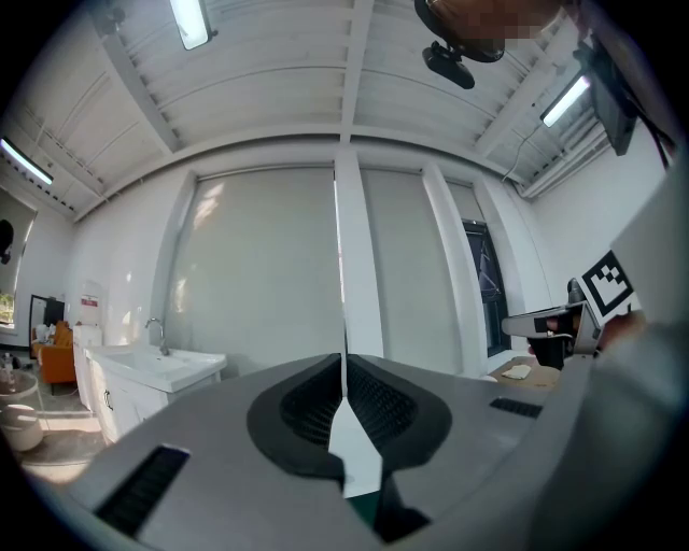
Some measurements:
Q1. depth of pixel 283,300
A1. 1.14 metres

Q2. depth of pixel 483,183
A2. 1.53 metres

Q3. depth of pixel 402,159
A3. 1.49 metres

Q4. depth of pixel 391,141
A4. 1.44 metres

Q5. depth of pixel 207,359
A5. 0.76 metres

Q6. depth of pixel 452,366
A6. 1.14 metres

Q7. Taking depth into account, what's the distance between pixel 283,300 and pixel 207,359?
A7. 0.64 metres

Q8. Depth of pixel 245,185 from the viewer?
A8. 1.35 metres

